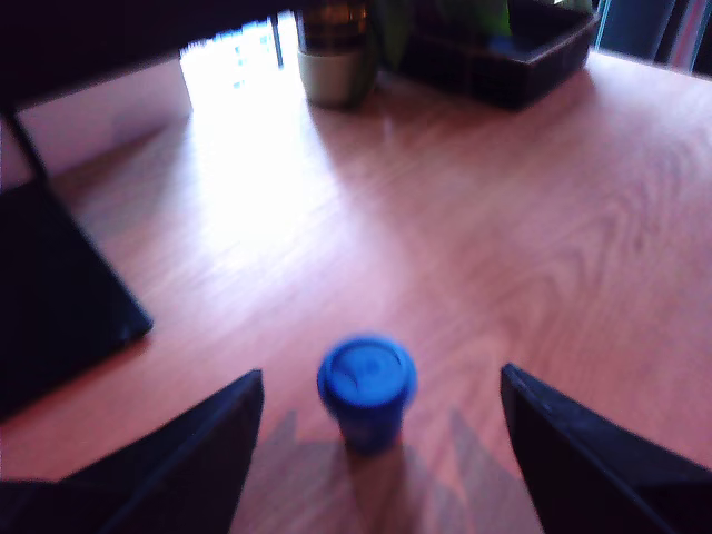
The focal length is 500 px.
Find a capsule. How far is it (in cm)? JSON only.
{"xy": [368, 391], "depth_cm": 17.5}
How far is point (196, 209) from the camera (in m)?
0.323
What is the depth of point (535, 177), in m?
0.329
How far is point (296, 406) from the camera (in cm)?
21.9
